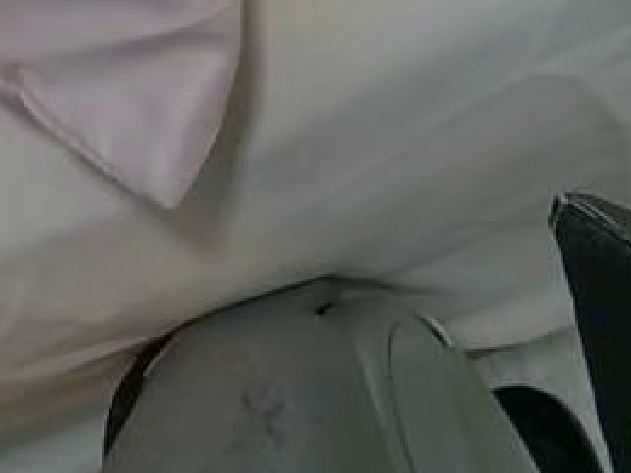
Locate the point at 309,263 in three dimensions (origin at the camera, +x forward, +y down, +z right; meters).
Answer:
(0.249, 0.006, -0.002)

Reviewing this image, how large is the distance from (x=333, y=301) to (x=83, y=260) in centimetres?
7.2

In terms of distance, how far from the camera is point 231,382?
229mm

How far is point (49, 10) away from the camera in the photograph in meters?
0.191

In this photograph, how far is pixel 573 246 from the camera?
116 millimetres

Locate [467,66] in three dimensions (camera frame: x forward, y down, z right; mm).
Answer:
(206, -35, 31)

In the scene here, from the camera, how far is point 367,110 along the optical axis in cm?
20.9

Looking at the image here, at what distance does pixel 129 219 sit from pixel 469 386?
0.138m

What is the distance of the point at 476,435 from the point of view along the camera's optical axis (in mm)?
307

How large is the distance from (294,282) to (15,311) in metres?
0.070

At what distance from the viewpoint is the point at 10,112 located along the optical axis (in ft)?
0.723

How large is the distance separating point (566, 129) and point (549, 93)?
0.015m

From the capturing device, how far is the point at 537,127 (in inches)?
8.90

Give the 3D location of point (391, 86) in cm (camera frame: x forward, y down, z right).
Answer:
(20.6, -3.2, 1.6)

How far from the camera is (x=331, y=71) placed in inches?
8.06

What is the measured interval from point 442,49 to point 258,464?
0.092 metres

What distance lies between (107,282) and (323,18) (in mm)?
82

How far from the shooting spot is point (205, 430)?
213 mm
